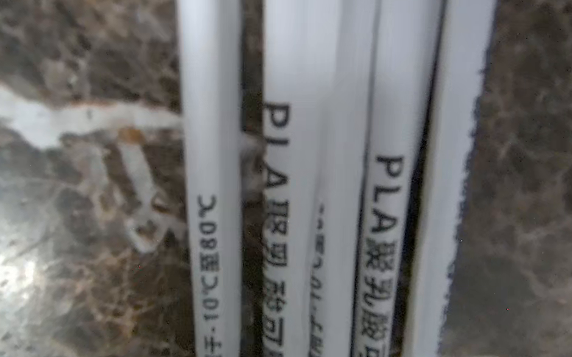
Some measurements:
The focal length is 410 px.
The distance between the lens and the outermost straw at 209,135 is 7.0 cm.
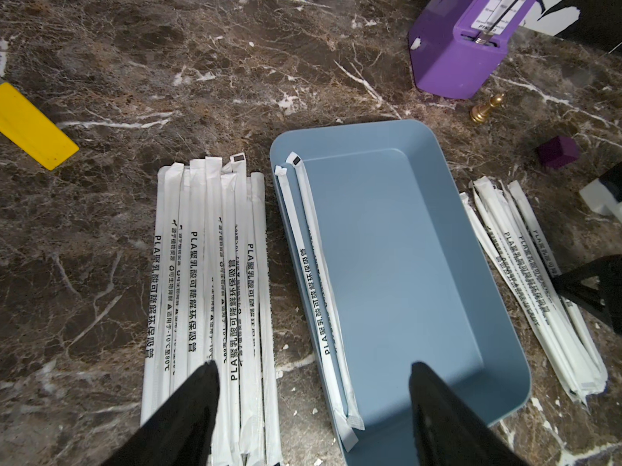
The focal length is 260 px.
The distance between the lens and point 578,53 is 49.4 cm.
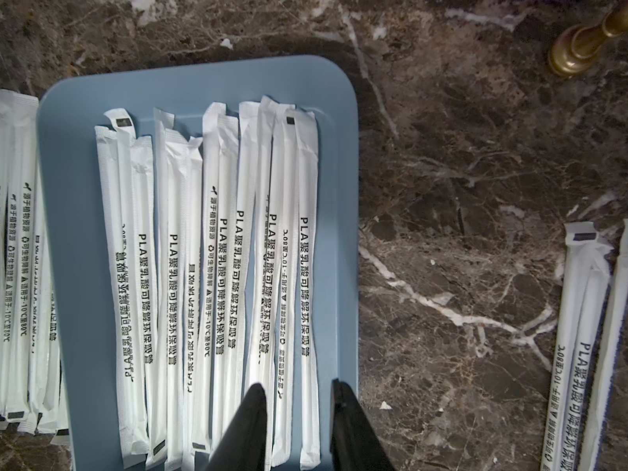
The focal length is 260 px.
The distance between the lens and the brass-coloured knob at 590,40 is 16.0 cm.
